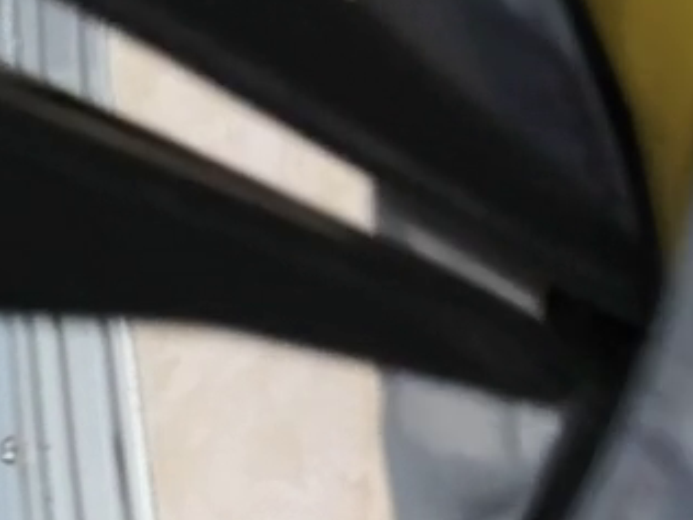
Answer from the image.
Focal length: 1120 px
* **point (580, 385) range from camera:** 3.4 inches
* **point (595, 205) depth:** 3.3 inches
* **depth order point (128, 501) vs point (575, 507) - farther:** point (128, 501)
* **lens-to-point (674, 191) distance:** 3.2 inches
